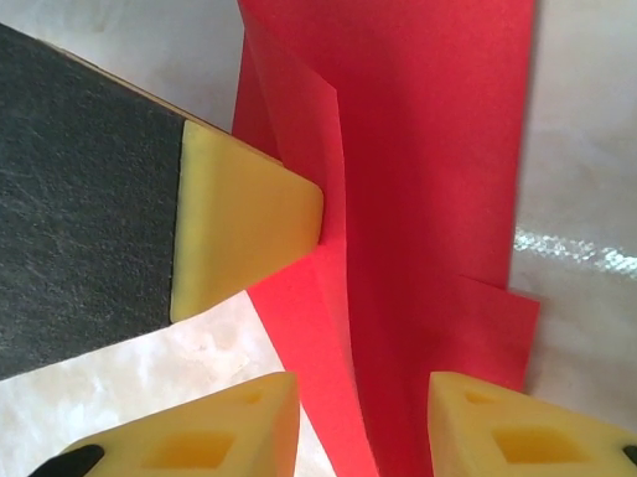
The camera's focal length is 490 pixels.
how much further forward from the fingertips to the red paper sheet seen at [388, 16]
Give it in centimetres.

6.8 centimetres

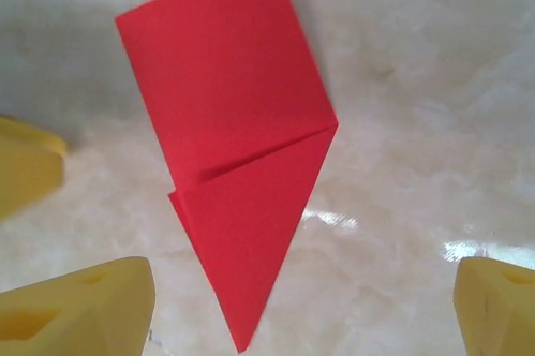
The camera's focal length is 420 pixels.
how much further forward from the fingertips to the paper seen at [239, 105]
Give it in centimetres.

14.4 centimetres

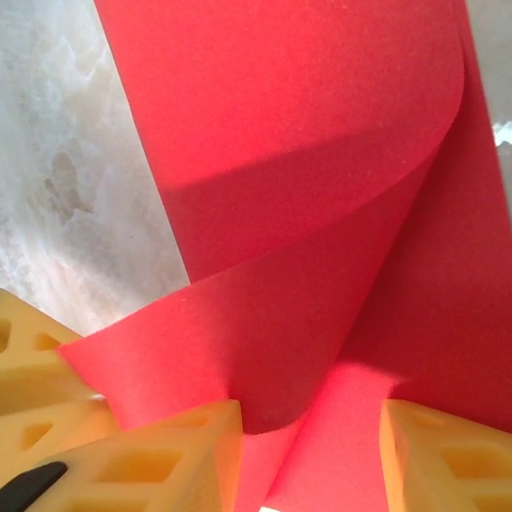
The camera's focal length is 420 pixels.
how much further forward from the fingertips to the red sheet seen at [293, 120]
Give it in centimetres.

1.5 centimetres

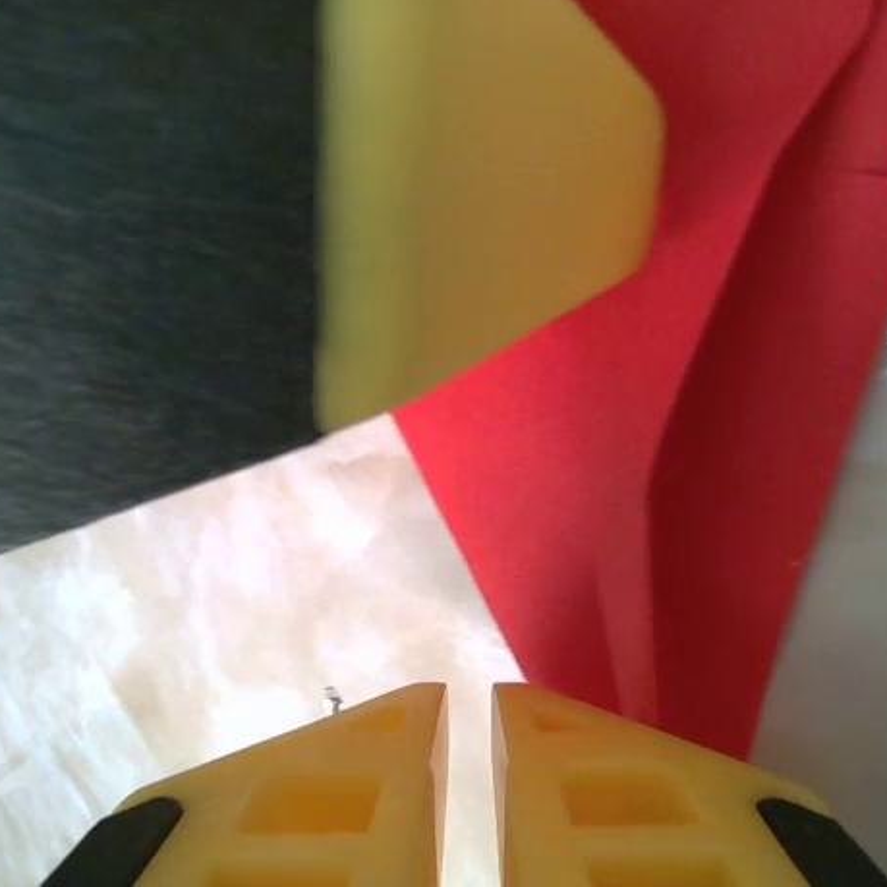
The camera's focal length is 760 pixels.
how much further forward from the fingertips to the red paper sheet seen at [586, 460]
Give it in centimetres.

1.2 centimetres

